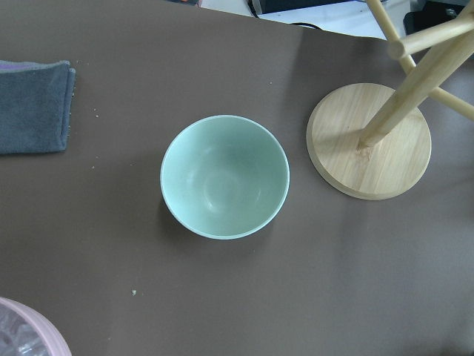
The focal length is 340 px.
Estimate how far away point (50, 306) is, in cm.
37.4
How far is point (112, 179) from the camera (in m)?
0.414
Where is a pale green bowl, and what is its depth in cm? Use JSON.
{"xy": [226, 170], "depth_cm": 40.6}
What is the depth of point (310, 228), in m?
0.397
